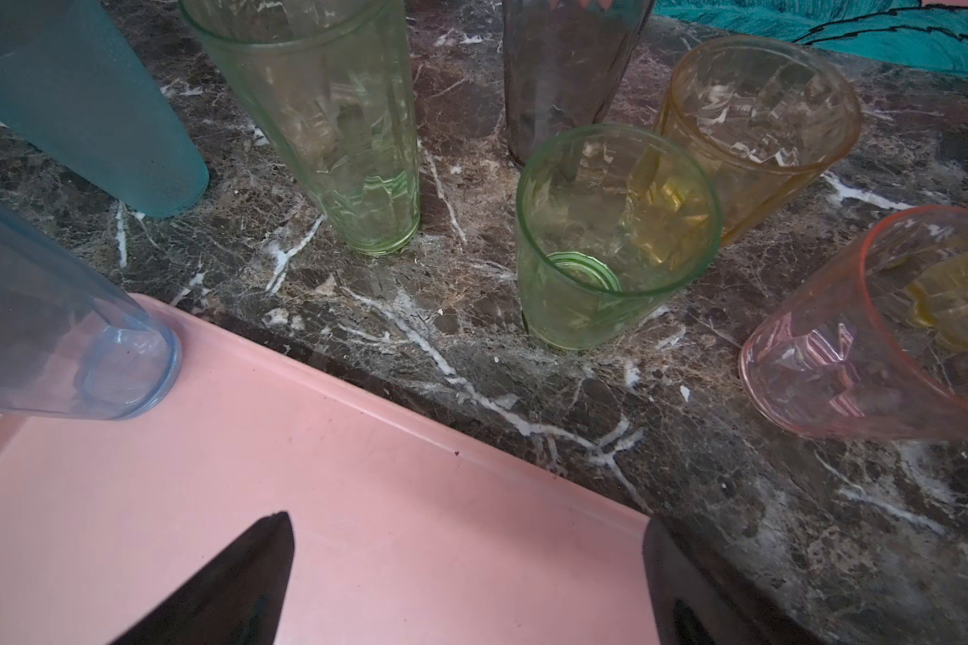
Q: Sliding the camera sideways to get the frosted tumbler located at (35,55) out of the shot quickest, which way should it move, right or left?
A: right
Q: Which answer, right or left, is the mistaken side of the gripper where the frosted tumbler sits in the camera view?
A: right
